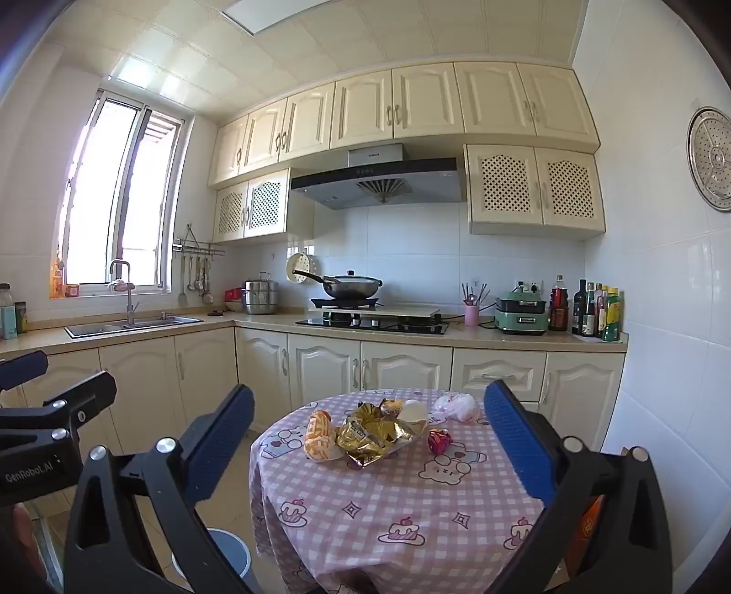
the spot at pixel (x=285, y=336) camera distance (feet) = 4.7
the spot at pixel (x=414, y=182) depth from viewpoint (feet) = 4.5
the spot at pixel (x=580, y=169) camera distance (feet) = 3.5
